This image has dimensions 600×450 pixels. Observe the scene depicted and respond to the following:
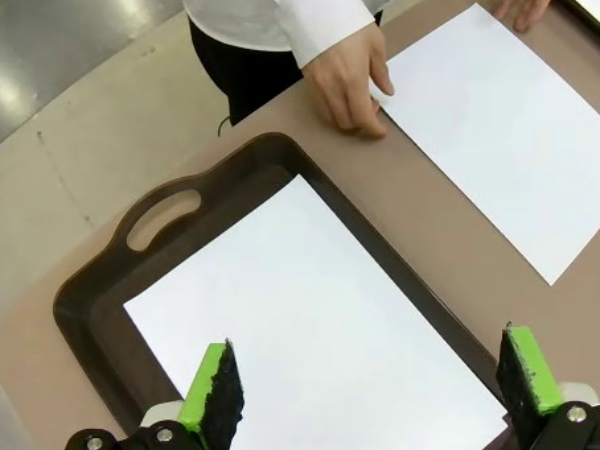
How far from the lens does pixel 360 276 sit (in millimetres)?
429

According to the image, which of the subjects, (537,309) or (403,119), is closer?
(537,309)

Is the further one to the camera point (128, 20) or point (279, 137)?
point (128, 20)

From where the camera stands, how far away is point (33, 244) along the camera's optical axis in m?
1.36

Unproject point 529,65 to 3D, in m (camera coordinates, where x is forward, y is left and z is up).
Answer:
(0.503, -0.273, 0.190)

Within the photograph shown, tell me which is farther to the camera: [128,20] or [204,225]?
[128,20]

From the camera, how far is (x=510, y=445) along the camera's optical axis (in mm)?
372

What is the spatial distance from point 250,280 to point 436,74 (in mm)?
302

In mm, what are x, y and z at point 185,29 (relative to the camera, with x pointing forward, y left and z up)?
(1596, 424, 697)

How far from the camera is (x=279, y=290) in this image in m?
0.43

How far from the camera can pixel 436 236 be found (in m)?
0.44

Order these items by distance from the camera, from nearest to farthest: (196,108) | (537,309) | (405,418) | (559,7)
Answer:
(405,418)
(537,309)
(559,7)
(196,108)

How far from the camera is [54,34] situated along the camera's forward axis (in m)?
1.63

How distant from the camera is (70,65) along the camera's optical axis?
1.57 meters

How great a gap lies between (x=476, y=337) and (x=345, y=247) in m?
0.15

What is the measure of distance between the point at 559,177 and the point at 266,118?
321 mm

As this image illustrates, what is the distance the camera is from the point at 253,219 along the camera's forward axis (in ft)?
1.48

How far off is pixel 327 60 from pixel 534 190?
251 mm

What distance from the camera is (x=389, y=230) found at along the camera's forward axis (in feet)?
1.47

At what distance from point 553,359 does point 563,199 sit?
6.64 inches

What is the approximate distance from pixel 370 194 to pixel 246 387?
21.5cm

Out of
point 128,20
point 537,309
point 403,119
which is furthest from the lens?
point 128,20

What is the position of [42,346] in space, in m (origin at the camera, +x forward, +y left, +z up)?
(0.424, 0.259, -0.124)
